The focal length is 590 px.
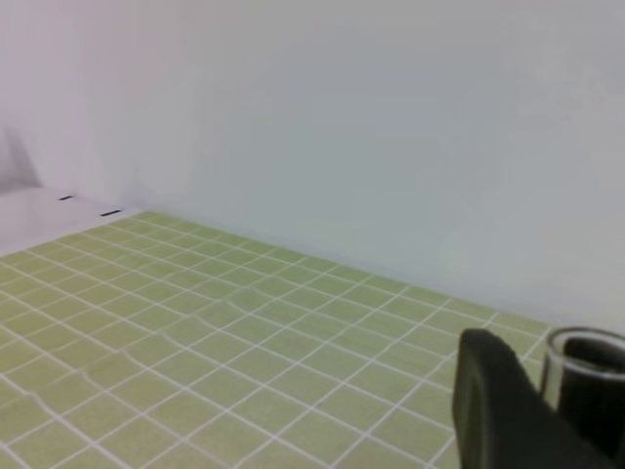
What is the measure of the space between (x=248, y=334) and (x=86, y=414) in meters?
0.152

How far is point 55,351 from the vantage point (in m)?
0.517

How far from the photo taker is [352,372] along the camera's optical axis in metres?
0.467

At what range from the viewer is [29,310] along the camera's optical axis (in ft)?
1.952

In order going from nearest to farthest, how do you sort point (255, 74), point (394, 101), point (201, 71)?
point (394, 101)
point (255, 74)
point (201, 71)

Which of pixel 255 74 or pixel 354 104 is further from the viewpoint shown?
pixel 255 74

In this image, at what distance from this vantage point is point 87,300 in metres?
0.609

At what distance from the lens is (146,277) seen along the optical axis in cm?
65.8

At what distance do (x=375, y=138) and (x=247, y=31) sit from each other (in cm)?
20.0

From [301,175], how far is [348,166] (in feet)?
0.229

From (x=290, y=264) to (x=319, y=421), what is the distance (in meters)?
0.288

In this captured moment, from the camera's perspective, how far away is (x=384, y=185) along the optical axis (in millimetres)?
615

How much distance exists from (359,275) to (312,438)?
27.1cm

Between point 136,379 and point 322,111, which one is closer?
point 136,379

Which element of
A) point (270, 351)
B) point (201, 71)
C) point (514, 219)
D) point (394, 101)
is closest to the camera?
point (270, 351)

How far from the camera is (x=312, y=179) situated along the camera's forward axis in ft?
2.219

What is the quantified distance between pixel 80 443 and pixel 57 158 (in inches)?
30.20

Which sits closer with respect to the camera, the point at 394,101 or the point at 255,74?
the point at 394,101

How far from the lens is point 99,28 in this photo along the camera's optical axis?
852 mm

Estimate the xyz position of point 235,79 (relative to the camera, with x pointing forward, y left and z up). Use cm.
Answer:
(70.6, 7.9, 20.3)

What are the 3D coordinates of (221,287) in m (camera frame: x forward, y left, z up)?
(0.625, 0.086, -0.039)

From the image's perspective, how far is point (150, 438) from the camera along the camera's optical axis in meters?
0.404

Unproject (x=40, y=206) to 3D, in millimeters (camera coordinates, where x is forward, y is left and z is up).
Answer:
(990, 433, 73)
